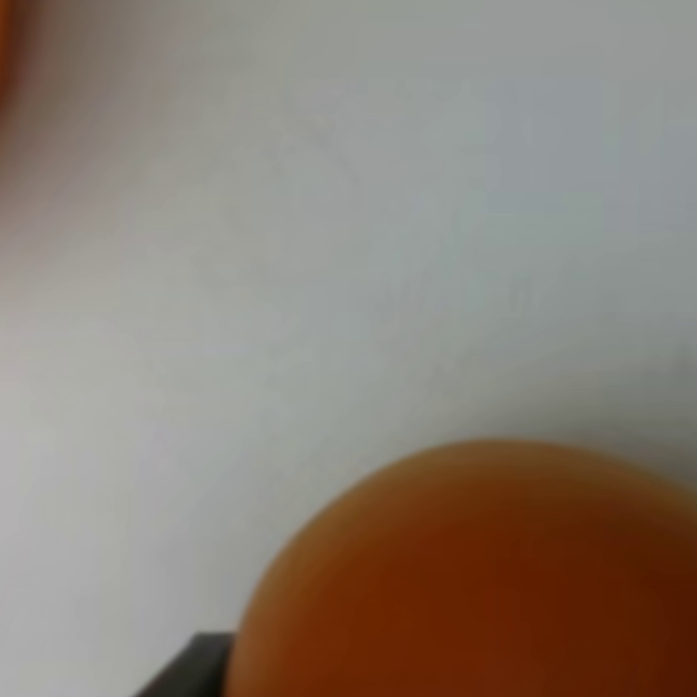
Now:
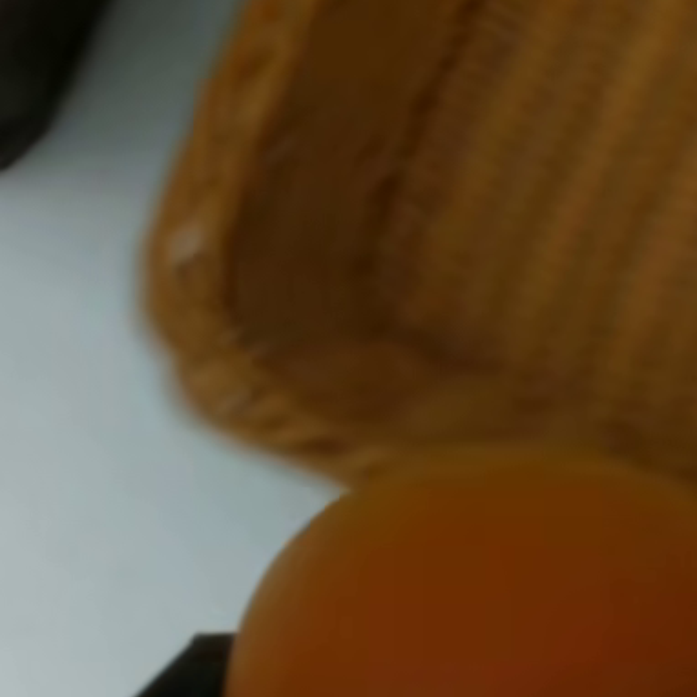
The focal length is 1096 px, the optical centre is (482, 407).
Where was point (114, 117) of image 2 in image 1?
out of view
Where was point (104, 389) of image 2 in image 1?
[690, 39]
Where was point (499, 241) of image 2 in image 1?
out of view
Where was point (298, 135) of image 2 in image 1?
out of view
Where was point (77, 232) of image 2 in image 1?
out of view
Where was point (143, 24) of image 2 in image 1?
out of view
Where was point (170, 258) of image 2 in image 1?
out of view
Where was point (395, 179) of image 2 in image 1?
out of view
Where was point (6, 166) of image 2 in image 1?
out of view
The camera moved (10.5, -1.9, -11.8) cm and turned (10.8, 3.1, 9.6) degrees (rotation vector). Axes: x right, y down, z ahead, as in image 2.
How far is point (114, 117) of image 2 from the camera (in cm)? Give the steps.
Same point in image 1: out of view, so can't triangulate
Estimated depth ≈ 27.8 cm
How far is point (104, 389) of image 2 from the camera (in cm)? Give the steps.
Same point in image 1: (690, 39)
Lens distortion: small
With the camera's turn undone = (690, 39) rotated by (-10.8, -3.1, -9.6) degrees = (577, 236)
Shift in x = 577 − 104 = 473 px
Pixels from centre = 577 − 482 = 95 px
Depth = (focal length × move right − pixels from centre × move ahead) ÷ shift = (1096 × 10.5 − 95 × (-11.8)) ÷ 473 = (11508 − (-1121)) ÷ 473 = 12629 ÷ 473 = 26.7 cm
